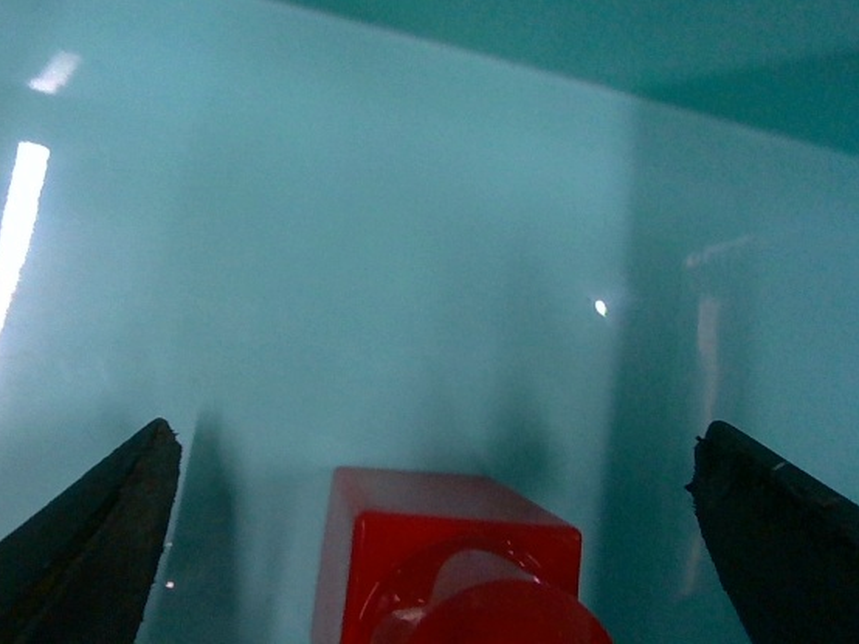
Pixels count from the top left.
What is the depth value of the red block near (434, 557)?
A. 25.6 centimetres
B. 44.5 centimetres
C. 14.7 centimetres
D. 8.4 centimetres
D
